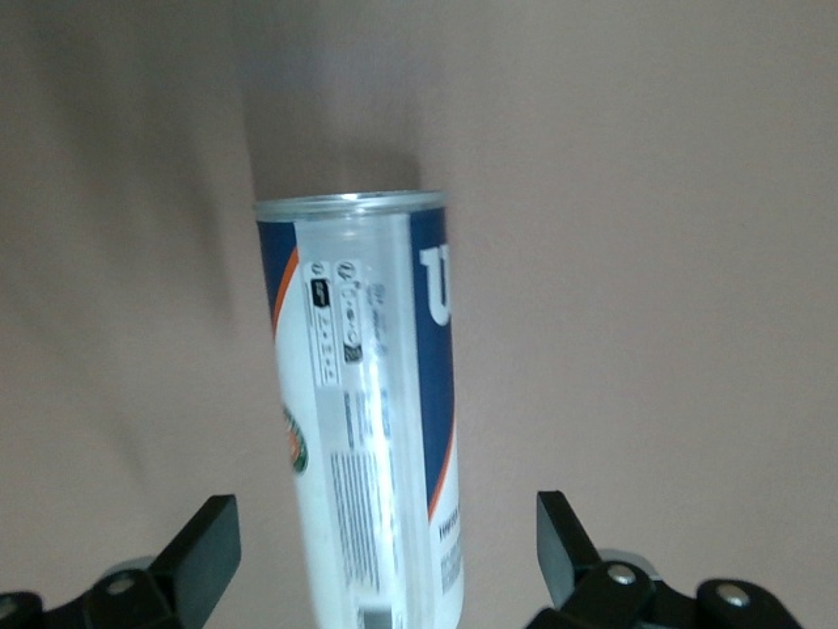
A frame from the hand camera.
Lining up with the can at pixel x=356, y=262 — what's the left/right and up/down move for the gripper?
10 millimetres to the left, 77 millimetres up
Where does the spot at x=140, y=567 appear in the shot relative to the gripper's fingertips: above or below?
below
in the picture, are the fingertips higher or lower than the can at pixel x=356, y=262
lower
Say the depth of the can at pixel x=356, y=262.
162 millimetres
